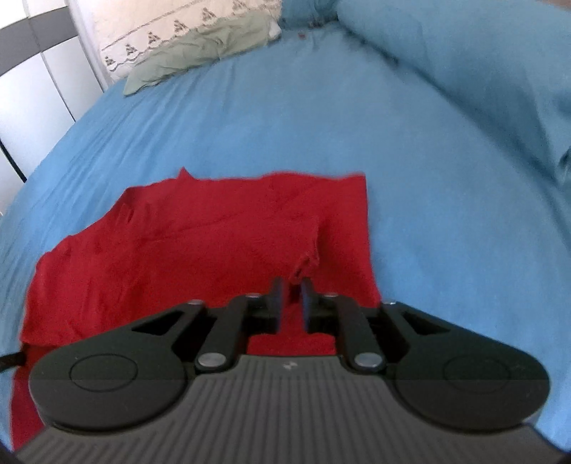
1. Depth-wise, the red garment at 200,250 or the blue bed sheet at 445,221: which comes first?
the blue bed sheet
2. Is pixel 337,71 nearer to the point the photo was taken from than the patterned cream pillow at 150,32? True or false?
true
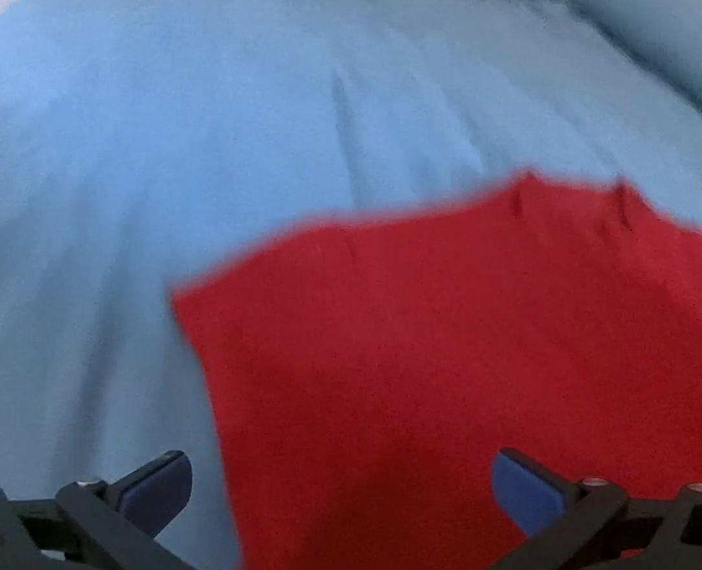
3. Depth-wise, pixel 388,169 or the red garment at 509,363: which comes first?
the red garment at 509,363
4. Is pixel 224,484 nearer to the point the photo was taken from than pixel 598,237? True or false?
true
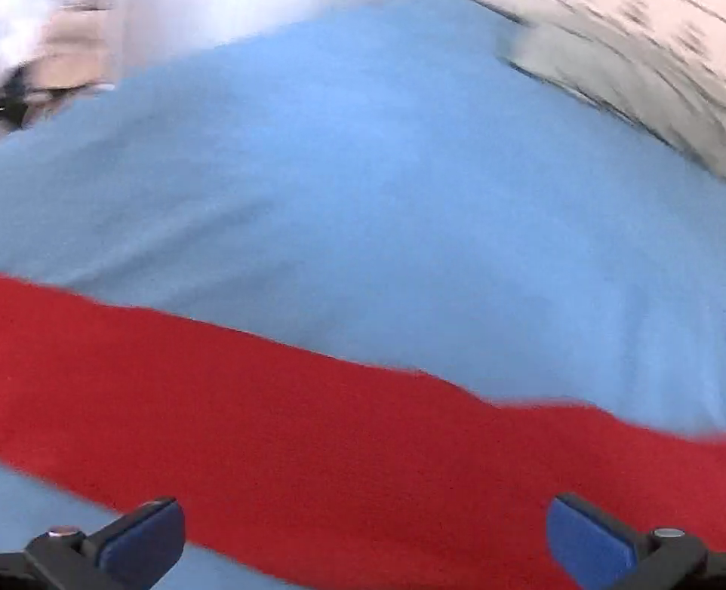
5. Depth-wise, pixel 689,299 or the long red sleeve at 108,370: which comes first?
the long red sleeve at 108,370
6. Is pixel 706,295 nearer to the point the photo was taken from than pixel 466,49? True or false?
true
